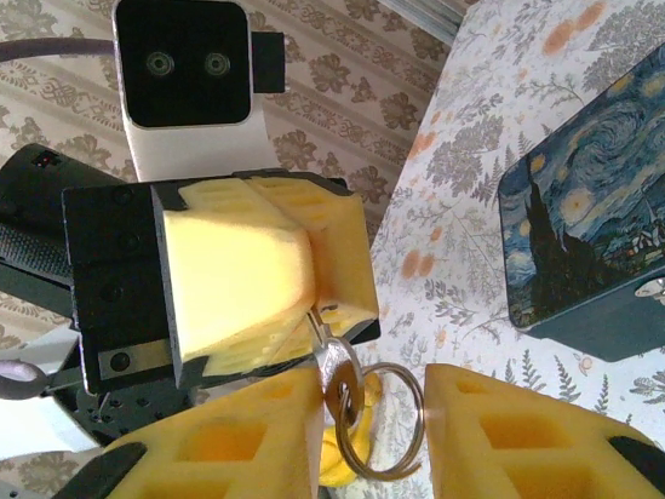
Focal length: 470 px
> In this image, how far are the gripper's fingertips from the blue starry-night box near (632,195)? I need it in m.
Roughly 0.202 m.
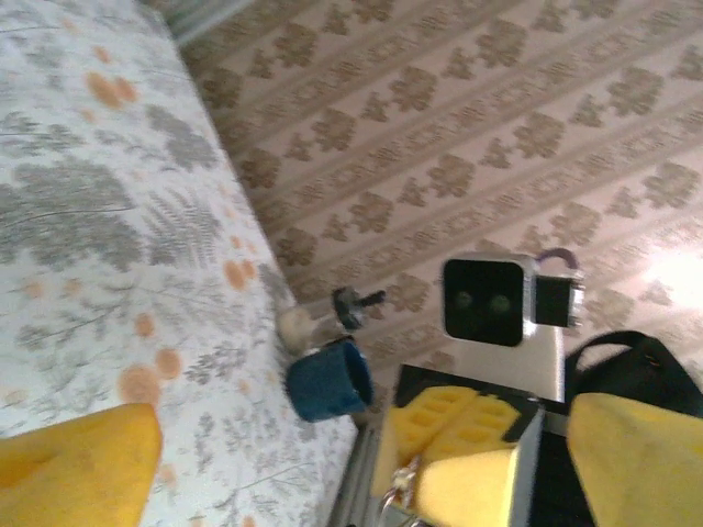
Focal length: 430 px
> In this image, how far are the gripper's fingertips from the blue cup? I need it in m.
Roughly 0.439 m.
